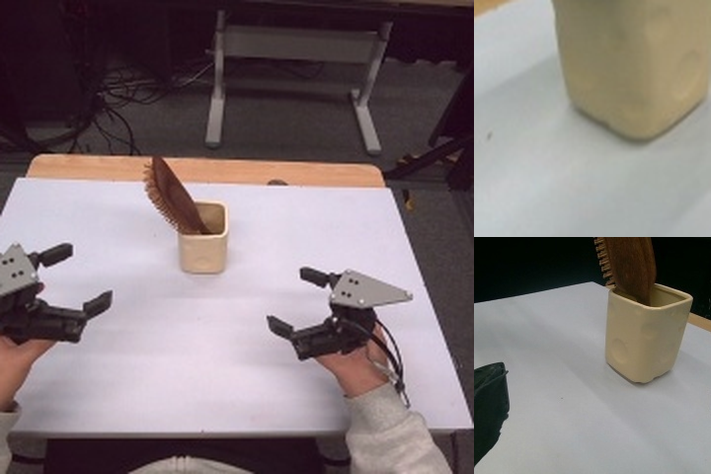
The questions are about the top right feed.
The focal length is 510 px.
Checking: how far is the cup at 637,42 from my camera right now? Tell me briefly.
The z-distance from the camera to the cup at 637,42 is 0.273 meters.
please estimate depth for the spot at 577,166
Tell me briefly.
The spot at 577,166 appears at a camera distance of 0.323 meters.
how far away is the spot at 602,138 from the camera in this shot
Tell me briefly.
In this image, the depth of the spot at 602,138 is roughly 0.338 meters.
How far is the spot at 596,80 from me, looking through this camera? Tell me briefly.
The depth of the spot at 596,80 is 0.314 meters.
